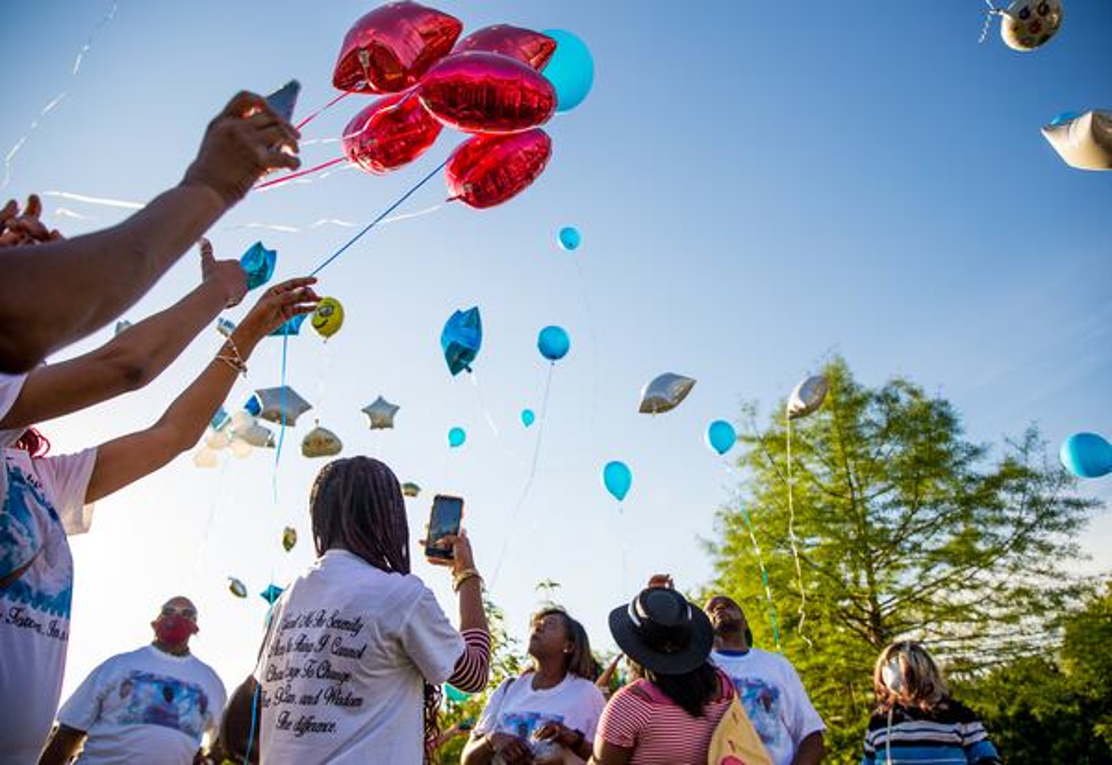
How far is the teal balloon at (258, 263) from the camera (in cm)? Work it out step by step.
Edge pixels: (258, 241), (258, 288)
Actual span ≈ 35.0 cm
Span in the image = 288 − 241 = 47 px
Focal length ≈ 740 px
Depth = focal length × actual span / span in the image = 740 × 35.0 / 47 = 551.1 cm
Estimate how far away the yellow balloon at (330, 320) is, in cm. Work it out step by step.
Edge pixels: (328, 296), (328, 339)
Actual span ≈ 34.7 cm
Span in the image = 339 − 296 = 43 px
Depth = focal length × actual span / span in the image = 740 × 34.7 / 43 = 597.2 cm
